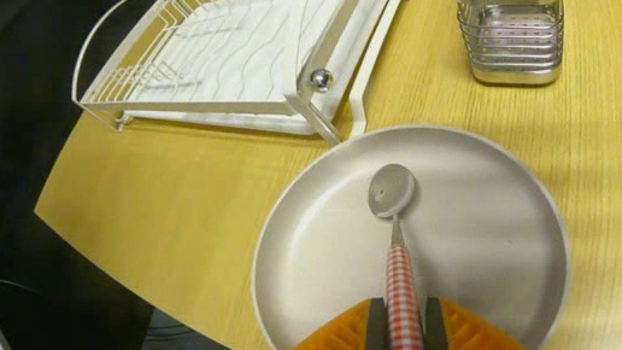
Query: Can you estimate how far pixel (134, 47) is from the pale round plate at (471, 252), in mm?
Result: Pixel (134, 47) lies at a distance from the pale round plate at (471, 252) of about 702 mm.
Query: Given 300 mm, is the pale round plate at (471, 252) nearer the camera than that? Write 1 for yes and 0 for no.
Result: 1
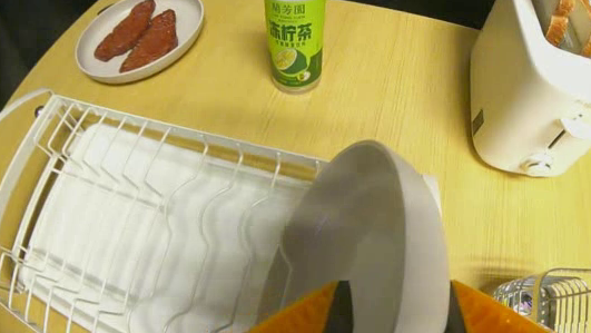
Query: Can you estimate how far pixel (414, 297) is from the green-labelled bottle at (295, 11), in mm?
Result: Pixel (414, 297) lies at a distance from the green-labelled bottle at (295, 11) of about 279 mm.
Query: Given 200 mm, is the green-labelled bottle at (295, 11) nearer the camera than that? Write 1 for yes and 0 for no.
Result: 0
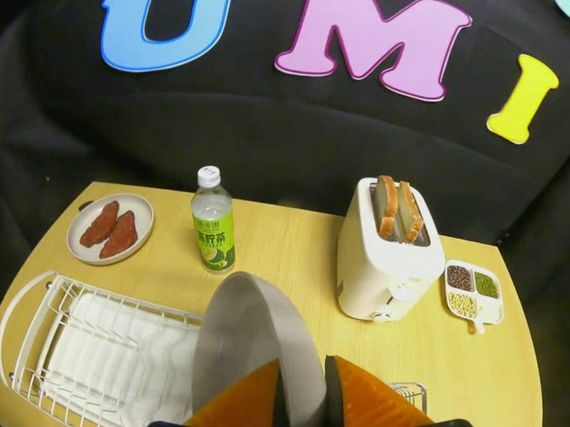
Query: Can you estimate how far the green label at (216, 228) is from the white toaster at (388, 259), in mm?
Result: The green label at (216, 228) lies at a distance from the white toaster at (388, 259) of about 229 mm.
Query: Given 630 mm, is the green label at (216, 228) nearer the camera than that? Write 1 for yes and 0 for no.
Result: 1
